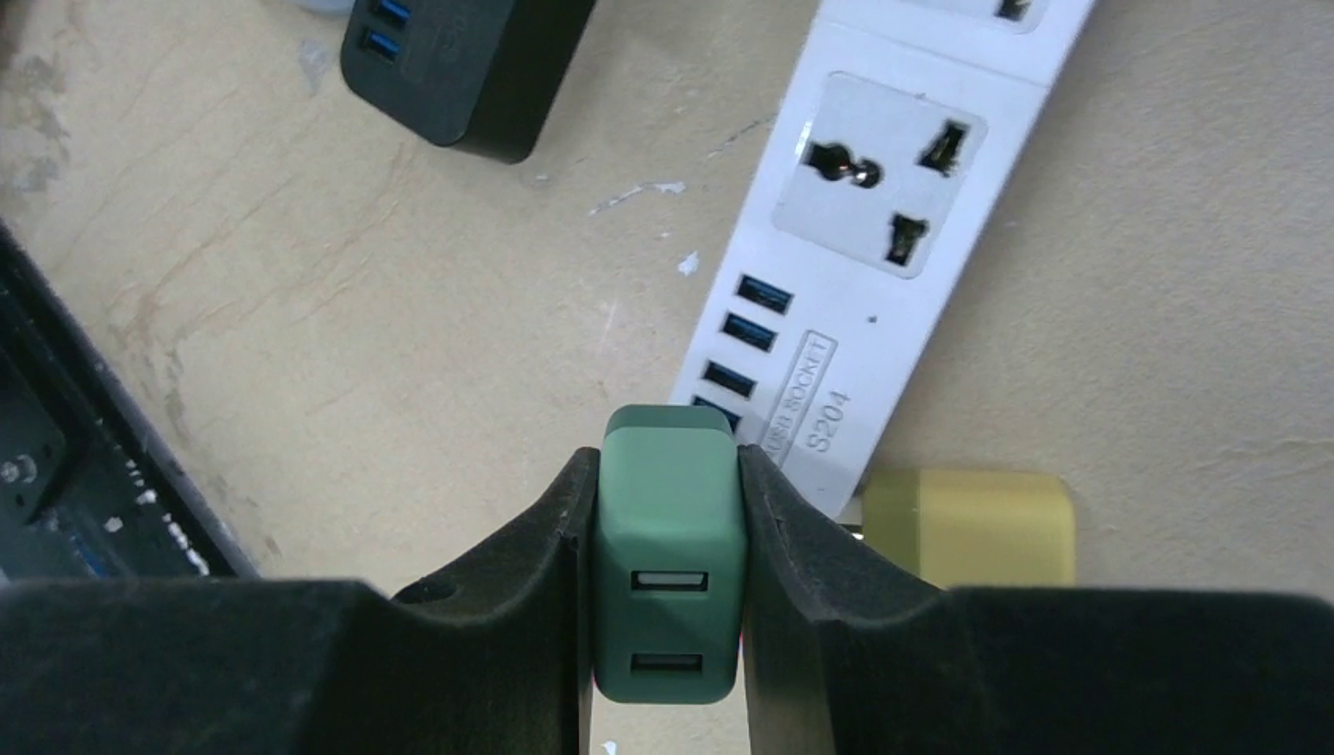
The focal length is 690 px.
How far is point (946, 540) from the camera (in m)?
0.153
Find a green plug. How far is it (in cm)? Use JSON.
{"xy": [669, 534], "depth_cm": 10.6}
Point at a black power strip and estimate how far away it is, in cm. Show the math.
Location: (456, 63)
Edge pixels: (346, 81), (560, 81)
Apparent size = 560 - 346 = 214 px
Real size: about 5.8 cm
Distance from the camera = focal length * real size / apparent size = 690 * 5.8 / 214 = 18.7 cm
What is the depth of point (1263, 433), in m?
0.149
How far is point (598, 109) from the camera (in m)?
0.194
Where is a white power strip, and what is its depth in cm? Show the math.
Location: (924, 77)
Edge pixels: (761, 160), (966, 260)
Apparent size = sqrt((966 - 761)^2 + (260 - 160)^2) = 228 px
Real size: about 4.8 cm
Distance from the camera = focal length * real size / apparent size = 690 * 4.8 / 228 = 14.5 cm
